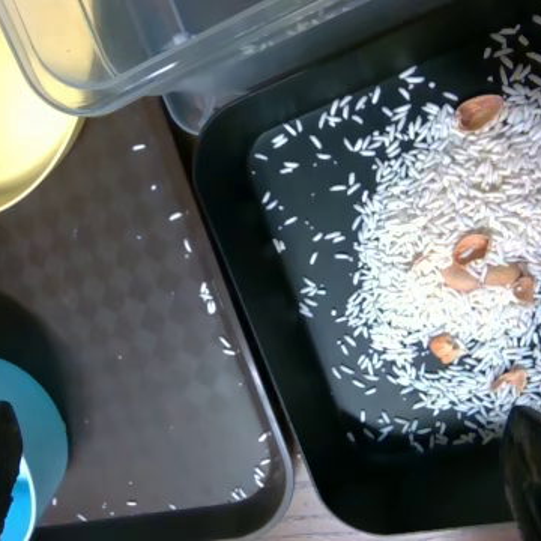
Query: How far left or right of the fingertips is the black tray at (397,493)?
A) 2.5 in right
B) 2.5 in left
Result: A
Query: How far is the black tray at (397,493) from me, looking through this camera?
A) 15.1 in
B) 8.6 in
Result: B
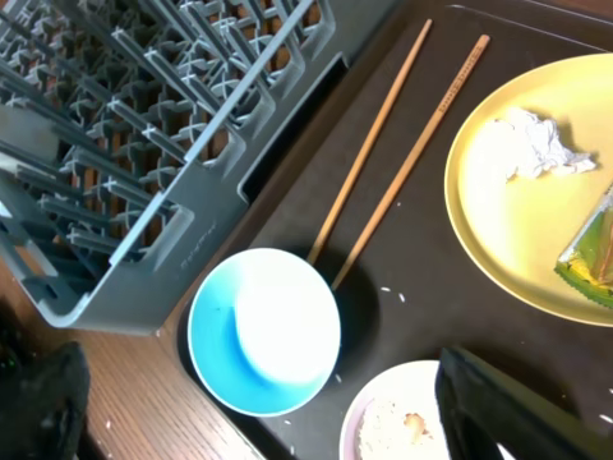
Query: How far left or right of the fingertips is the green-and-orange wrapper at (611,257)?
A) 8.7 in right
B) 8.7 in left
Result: A
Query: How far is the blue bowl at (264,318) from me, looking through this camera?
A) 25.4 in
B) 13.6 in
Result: B
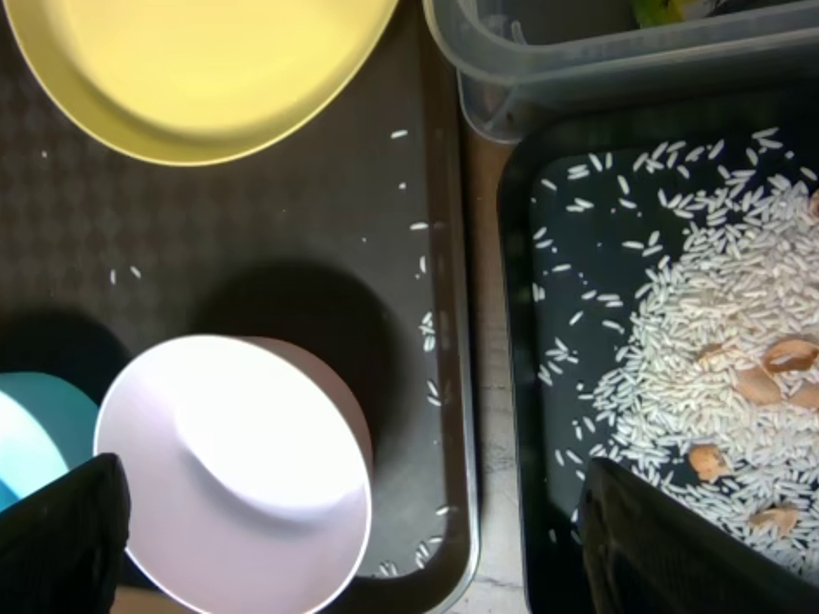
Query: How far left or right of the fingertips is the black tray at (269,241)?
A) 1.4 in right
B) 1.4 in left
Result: B
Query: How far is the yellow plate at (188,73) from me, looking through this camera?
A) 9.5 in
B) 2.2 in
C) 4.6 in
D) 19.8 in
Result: A
